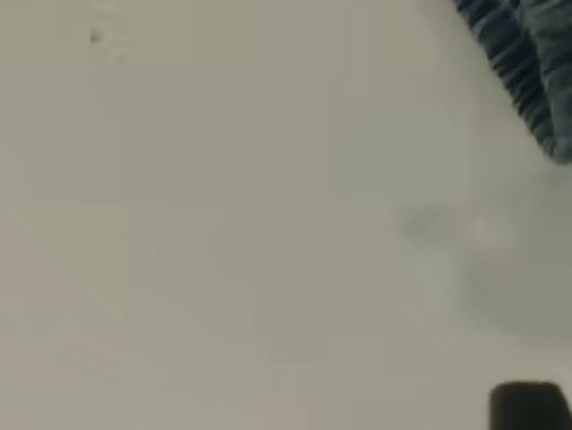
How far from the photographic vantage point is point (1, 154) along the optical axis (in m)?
0.453

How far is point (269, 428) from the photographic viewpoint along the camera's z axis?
0.407 metres

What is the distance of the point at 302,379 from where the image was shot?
404mm

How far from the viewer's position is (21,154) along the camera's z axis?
450 mm

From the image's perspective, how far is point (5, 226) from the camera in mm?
446

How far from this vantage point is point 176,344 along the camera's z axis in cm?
41.8
